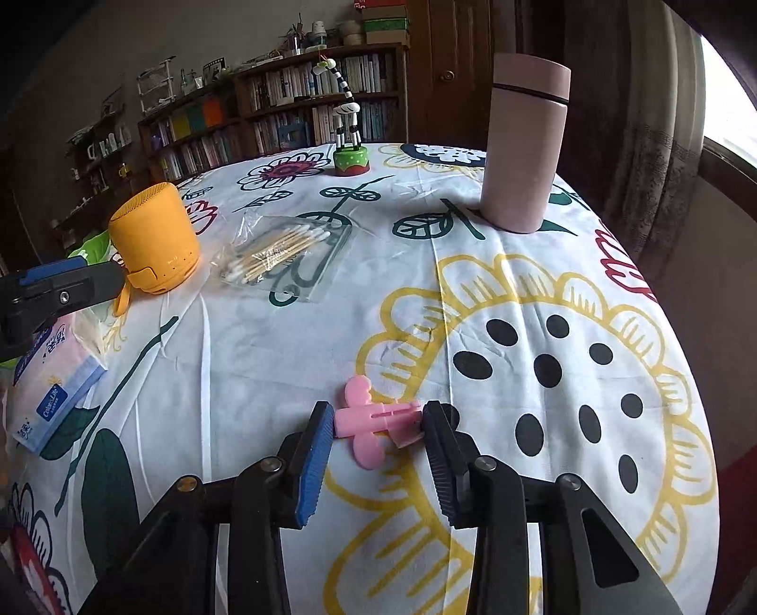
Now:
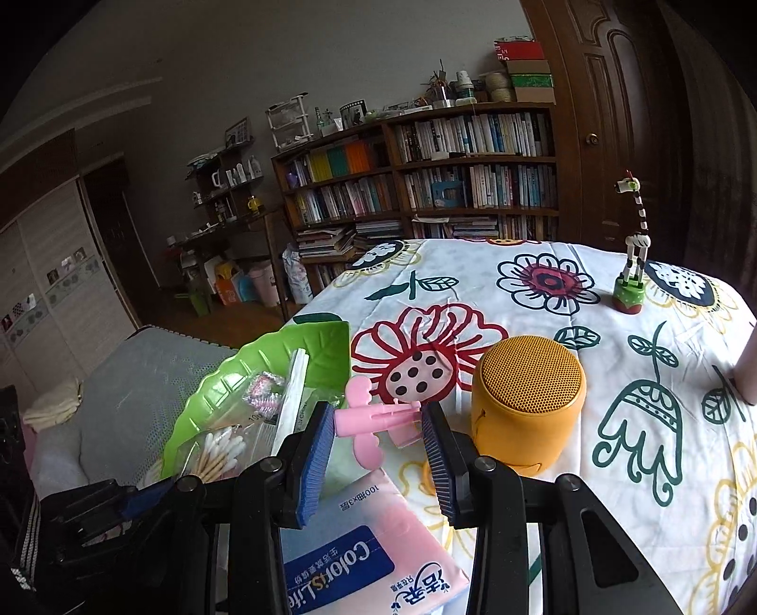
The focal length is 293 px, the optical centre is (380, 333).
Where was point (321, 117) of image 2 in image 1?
[186, 77]
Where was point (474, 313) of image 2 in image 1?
[203, 203]
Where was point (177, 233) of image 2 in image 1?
[60, 215]
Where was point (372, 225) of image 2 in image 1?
hidden
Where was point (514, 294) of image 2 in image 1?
[245, 184]
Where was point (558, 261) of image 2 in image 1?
[307, 155]
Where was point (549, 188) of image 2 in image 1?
[392, 121]
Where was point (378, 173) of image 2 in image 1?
[228, 124]
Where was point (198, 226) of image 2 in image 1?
[75, 203]
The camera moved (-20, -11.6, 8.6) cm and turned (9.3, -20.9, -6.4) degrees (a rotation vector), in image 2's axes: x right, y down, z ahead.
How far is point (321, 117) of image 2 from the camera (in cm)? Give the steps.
Same point in image 1: (186, 77)
Lens distortion: too large to triangulate
Estimated depth: about 138.3 cm
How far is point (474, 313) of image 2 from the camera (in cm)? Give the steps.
Same point in image 1: (203, 203)
Lens distortion: too large to triangulate
Estimated depth: about 32.5 cm
